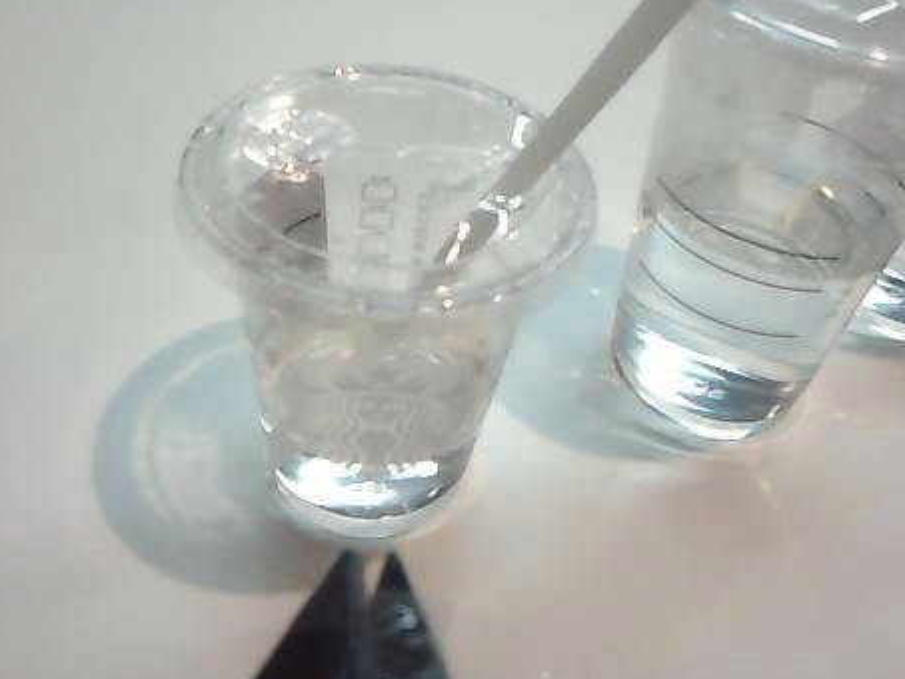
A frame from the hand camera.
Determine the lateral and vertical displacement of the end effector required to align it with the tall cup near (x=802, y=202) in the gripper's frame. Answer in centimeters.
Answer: The gripper should go 9.4 cm to the right and 2.7 cm down.
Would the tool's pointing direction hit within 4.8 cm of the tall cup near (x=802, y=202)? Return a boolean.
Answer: false
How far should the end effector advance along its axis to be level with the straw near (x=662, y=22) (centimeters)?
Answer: About 11.0 cm along the axis.
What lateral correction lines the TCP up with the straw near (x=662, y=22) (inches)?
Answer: Should be 1.9 in to the right.
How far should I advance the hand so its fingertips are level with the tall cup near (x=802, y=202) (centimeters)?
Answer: Roughly 13.8 cm.
